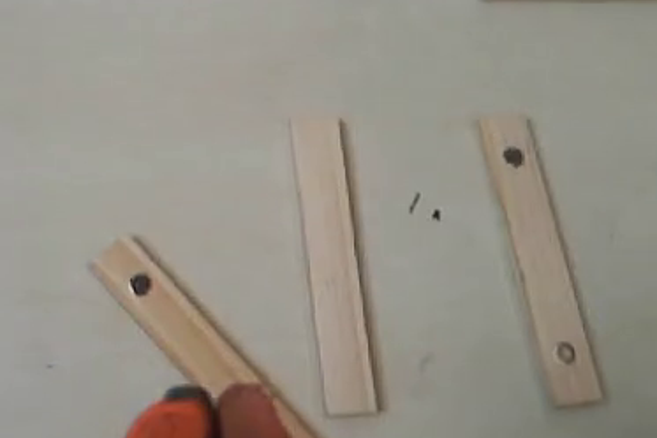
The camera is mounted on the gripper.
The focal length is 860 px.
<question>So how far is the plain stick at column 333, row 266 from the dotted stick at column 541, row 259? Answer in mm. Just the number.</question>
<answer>77</answer>
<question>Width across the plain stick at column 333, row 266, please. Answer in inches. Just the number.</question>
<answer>0.8</answer>
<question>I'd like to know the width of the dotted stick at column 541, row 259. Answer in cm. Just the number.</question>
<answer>2.0</answer>
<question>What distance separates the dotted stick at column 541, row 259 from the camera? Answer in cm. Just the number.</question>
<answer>31.9</answer>
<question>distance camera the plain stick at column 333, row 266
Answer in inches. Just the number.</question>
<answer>12.2</answer>
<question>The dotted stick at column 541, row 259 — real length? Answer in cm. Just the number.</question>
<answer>11.0</answer>
